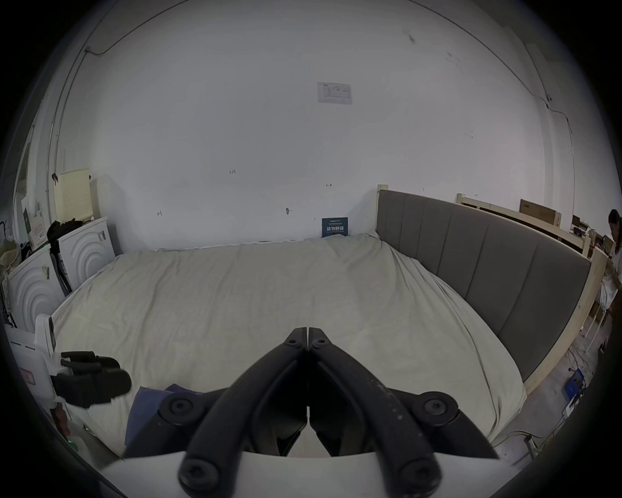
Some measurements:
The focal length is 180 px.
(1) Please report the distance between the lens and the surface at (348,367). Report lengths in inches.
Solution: Estimated at 2.6 in.
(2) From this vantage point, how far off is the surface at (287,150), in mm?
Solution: Depth: 1027 mm.
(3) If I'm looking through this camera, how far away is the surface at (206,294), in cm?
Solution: About 58.4 cm.
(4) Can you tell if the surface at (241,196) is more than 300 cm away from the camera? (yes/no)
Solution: No
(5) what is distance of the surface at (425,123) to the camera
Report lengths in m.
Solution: That's 0.996 m.
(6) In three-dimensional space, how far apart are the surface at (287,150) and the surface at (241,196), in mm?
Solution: My estimate is 412 mm.
